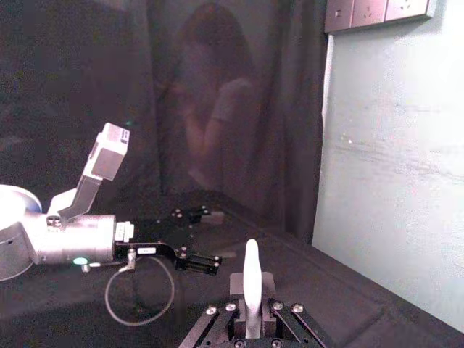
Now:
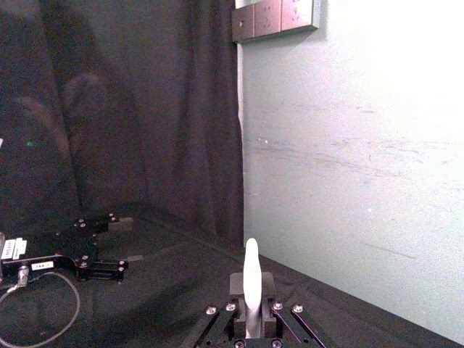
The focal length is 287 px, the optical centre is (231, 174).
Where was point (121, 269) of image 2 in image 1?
[216, 264]
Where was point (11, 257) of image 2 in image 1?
[123, 239]
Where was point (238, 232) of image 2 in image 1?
[308, 232]
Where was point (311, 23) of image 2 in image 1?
[425, 12]
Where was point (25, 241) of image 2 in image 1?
[132, 226]
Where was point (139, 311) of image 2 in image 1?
hidden
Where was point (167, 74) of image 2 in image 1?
[254, 65]
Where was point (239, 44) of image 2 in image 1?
[331, 35]
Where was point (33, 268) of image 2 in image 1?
[139, 252]
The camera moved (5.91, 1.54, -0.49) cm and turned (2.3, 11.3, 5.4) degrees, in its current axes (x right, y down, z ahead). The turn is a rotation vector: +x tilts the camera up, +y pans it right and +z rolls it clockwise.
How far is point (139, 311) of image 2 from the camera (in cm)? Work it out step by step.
Match in image 1: hidden, so can't triangulate
Depth ≈ 41.1 cm
